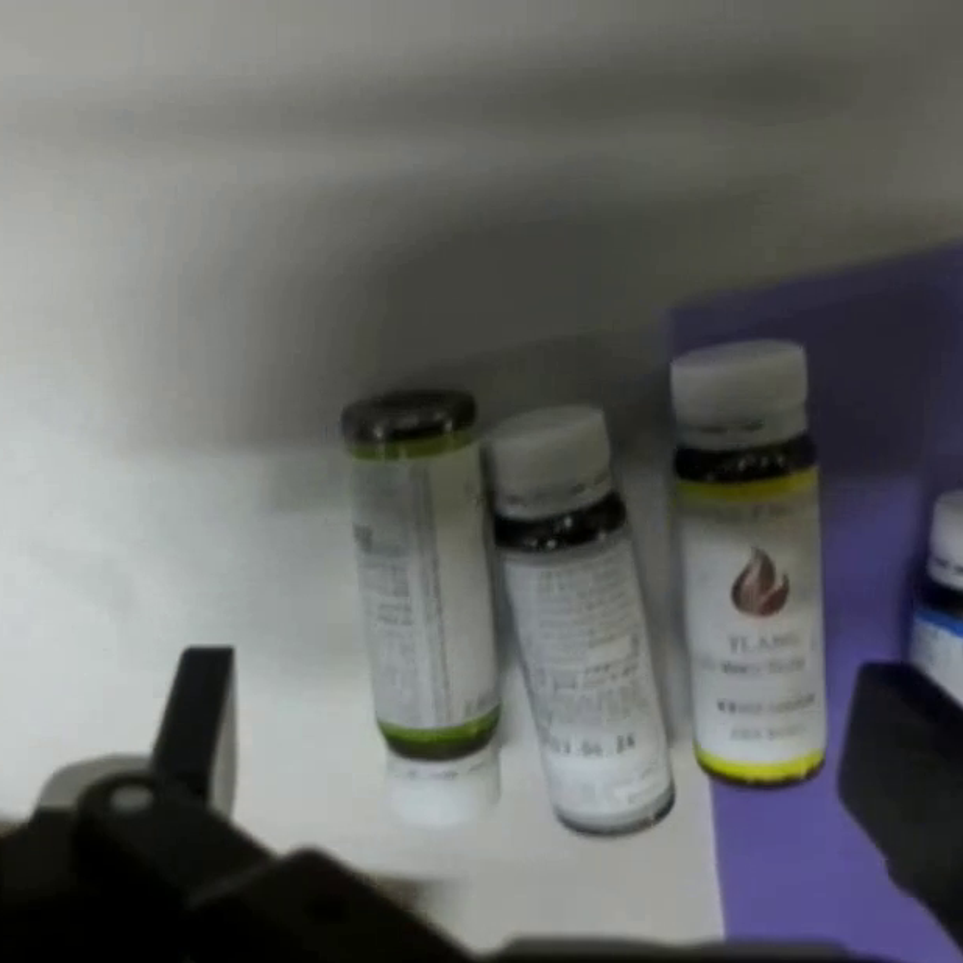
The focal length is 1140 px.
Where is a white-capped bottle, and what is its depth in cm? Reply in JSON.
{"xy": [745, 462], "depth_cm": 19.2}
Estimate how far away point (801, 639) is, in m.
0.201
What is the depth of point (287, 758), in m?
0.235
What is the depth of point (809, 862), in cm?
24.2
